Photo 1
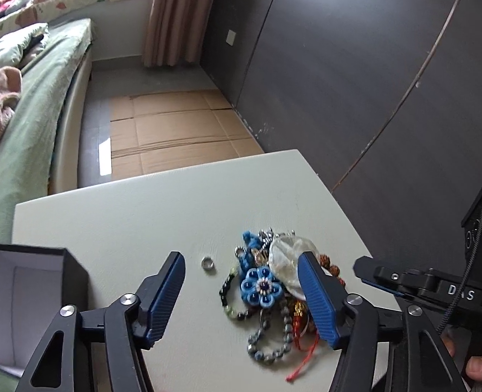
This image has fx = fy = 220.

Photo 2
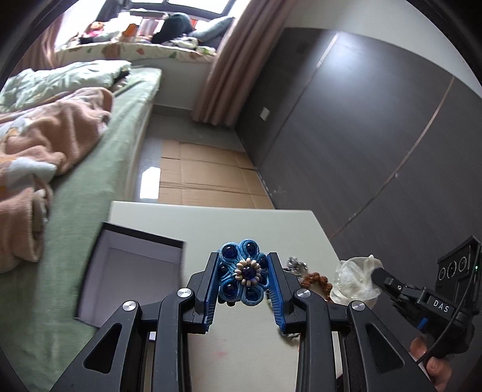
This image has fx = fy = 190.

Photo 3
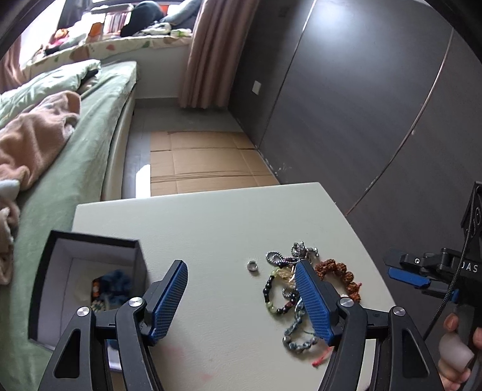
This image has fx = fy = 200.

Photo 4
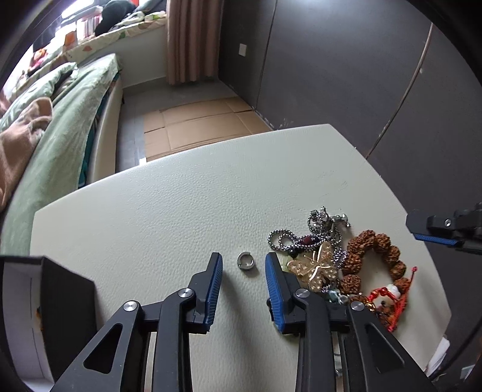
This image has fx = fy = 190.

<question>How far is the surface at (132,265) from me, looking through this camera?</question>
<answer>11.8 cm</answer>
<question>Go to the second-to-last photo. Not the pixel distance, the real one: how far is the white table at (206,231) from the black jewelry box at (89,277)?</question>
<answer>15.9 cm</answer>
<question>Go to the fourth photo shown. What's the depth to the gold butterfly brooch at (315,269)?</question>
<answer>12.3 cm</answer>
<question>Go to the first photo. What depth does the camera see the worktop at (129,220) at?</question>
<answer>21.8 cm</answer>
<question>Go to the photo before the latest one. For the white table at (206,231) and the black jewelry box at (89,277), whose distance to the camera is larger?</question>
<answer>The white table</answer>
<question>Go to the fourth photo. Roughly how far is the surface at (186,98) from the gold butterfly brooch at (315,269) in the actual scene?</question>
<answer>134.5 cm</answer>
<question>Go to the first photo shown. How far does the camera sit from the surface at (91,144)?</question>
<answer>80.3 cm</answer>
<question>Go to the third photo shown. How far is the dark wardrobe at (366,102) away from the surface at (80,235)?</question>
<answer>82.4 cm</answer>
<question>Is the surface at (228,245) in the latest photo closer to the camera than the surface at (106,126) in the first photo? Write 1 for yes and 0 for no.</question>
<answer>1</answer>
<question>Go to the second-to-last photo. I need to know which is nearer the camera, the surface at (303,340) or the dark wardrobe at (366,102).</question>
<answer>The surface at (303,340)</answer>
